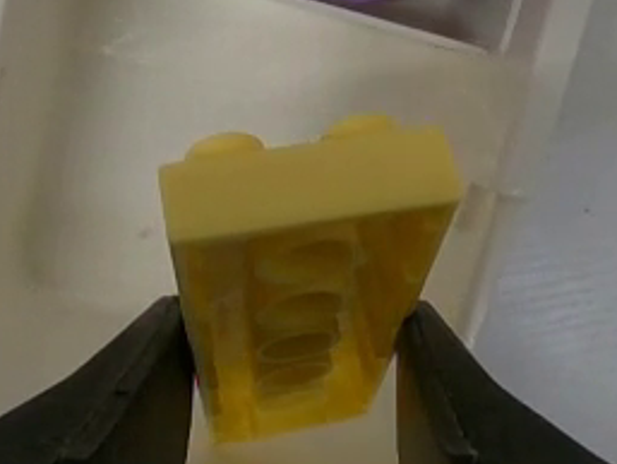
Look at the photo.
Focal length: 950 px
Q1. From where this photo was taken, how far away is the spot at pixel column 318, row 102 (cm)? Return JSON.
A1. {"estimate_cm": 21.5}

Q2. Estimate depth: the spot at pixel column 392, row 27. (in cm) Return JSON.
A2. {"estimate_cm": 17.6}

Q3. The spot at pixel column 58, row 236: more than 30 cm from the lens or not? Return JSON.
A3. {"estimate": false}

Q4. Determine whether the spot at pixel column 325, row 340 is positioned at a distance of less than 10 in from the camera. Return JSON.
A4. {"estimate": true}

